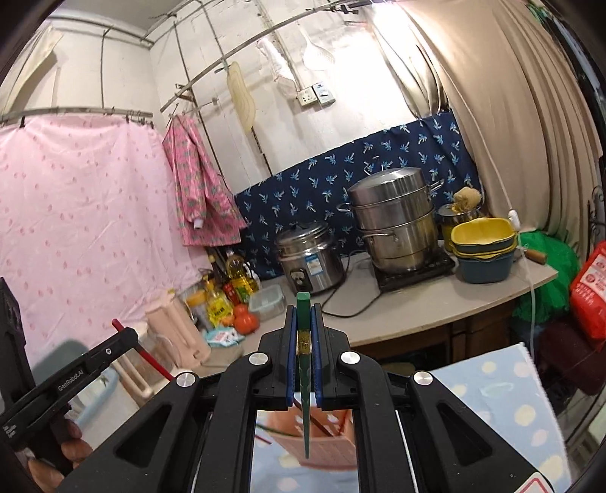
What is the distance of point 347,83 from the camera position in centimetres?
94.5

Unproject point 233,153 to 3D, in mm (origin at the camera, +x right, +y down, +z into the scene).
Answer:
(-402, -572, 1199)

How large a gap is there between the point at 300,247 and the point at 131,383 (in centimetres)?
75.6

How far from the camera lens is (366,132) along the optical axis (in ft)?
3.363

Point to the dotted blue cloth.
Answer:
[504, 410]

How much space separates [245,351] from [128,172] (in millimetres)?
950

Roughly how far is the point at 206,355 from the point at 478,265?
90.6cm

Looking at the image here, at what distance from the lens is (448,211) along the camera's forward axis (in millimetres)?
786

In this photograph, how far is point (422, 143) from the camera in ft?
2.814

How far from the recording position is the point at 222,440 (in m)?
0.038

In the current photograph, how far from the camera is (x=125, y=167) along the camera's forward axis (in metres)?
0.801

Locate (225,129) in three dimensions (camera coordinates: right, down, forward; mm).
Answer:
(-454, -722, 1156)

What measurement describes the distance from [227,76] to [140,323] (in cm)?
114.9

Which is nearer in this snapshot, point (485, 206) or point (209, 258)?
point (485, 206)

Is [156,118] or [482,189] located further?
[156,118]

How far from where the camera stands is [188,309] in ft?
3.042

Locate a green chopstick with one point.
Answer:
[304,364]

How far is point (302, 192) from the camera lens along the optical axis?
1082 mm

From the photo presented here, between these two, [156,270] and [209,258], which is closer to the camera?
[156,270]
